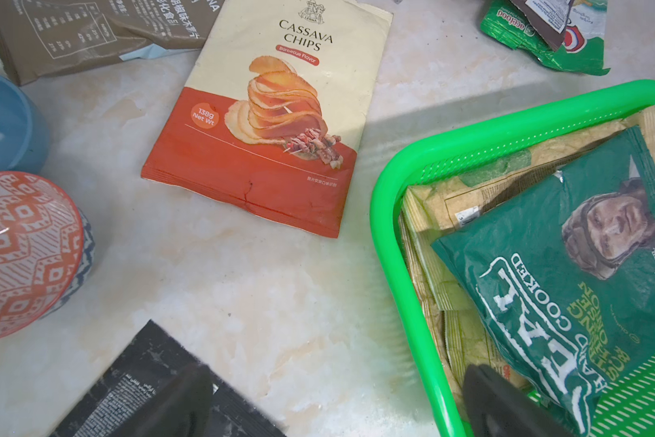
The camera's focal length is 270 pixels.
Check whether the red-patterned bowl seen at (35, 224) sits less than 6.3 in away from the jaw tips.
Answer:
no
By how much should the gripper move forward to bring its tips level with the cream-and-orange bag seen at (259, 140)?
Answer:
8.6 in along the approach axis.
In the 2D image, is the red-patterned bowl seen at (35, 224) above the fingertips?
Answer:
Yes.
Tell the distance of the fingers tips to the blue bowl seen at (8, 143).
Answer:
Roughly 14.0 in.
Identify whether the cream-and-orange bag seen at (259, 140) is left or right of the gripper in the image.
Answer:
Easy: left.
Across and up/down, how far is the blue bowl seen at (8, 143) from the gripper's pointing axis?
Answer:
You'd move 11.8 in left and 1.2 in up.
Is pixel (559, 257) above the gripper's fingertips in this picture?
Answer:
Yes.
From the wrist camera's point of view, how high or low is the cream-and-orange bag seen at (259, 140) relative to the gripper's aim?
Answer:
Around 1.1 in up, I think.
